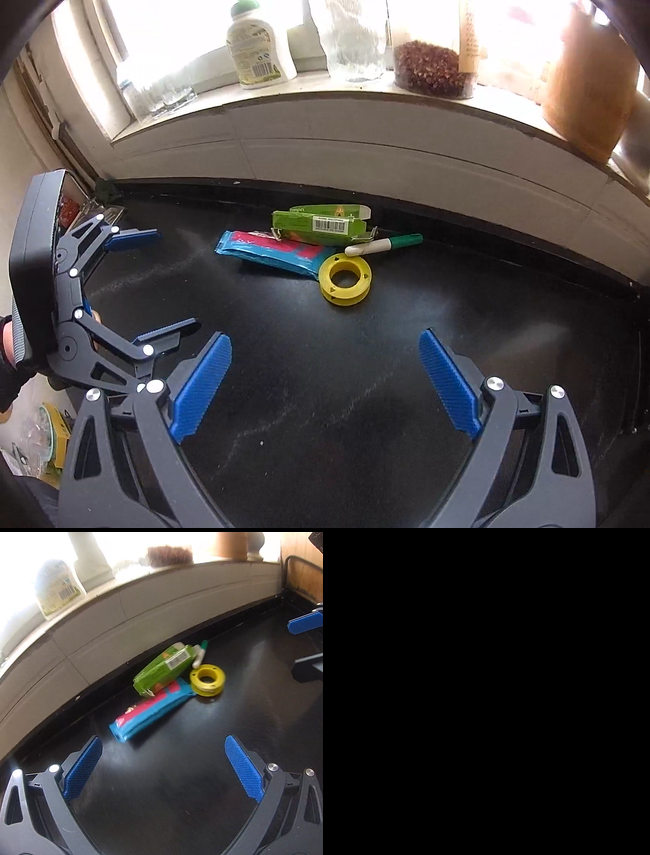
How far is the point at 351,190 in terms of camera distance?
0.977 feet

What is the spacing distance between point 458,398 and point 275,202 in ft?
1.088

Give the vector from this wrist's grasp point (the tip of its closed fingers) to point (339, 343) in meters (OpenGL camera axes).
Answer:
(0.012, -0.041, -0.116)

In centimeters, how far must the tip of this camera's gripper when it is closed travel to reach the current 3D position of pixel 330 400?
12.6

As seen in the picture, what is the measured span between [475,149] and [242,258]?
284mm

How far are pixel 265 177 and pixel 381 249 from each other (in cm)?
19.6

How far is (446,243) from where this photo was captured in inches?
11.10

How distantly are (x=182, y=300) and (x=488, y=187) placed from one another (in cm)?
40.0

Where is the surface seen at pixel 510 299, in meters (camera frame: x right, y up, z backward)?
(0.216, -0.039, -0.232)

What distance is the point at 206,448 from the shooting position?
19.6 cm

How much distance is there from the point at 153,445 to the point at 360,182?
0.967 feet

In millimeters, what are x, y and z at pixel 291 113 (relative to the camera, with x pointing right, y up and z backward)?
(-37, 162, -229)

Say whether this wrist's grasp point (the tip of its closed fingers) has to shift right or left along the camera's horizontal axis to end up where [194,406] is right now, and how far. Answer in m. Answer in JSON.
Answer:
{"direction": "left", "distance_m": 0.050}

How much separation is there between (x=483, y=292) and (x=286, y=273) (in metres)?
0.236

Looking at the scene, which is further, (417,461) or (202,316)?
(202,316)

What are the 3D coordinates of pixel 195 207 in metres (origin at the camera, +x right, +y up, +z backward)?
(-0.242, 0.109, -0.407)

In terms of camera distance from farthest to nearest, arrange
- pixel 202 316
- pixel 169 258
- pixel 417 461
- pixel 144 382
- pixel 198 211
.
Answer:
1. pixel 198 211
2. pixel 169 258
3. pixel 202 316
4. pixel 417 461
5. pixel 144 382

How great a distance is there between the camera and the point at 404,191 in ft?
0.875

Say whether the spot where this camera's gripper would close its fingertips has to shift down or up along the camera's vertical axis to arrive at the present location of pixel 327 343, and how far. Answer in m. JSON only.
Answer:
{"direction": "down", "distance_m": 0.042}

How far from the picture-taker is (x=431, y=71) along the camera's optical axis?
0.494 feet

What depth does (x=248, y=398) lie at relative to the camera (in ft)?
0.738

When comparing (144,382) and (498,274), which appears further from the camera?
(498,274)

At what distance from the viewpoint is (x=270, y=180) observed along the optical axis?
1.098ft

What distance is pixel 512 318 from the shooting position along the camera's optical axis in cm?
22.1

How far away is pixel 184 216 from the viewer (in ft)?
1.309

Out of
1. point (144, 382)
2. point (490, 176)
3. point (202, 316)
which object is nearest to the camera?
point (144, 382)
